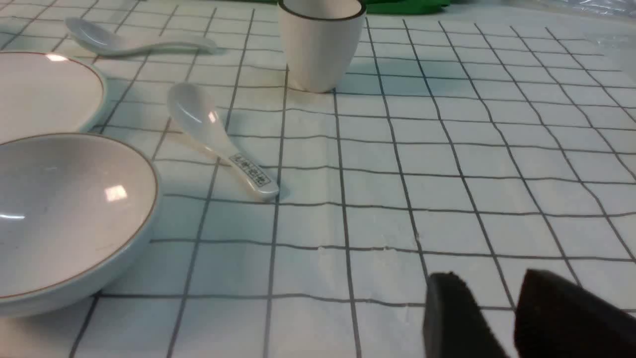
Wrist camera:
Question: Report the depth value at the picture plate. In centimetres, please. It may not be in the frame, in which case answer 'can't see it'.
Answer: can't see it

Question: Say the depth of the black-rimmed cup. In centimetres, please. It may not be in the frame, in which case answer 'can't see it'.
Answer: 38.0 cm

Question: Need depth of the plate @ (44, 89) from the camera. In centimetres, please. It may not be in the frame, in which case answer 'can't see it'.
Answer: 38.7 cm

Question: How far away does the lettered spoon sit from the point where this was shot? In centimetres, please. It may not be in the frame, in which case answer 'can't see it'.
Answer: 34.9 cm

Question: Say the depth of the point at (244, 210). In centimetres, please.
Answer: 30.3 cm

